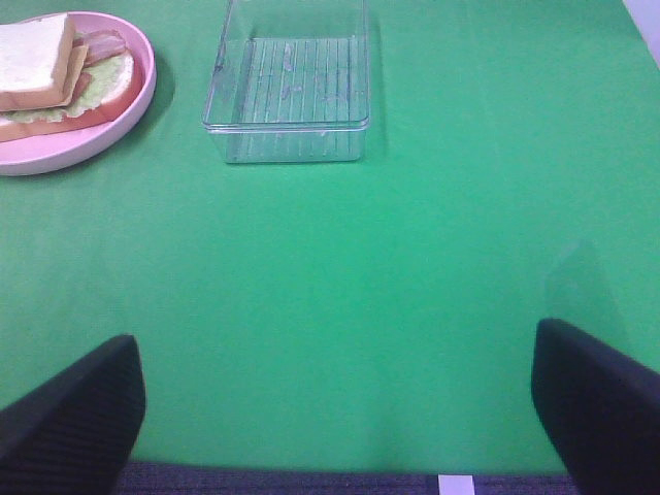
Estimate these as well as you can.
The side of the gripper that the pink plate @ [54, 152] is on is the left.
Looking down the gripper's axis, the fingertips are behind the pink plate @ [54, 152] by 0.313 m.
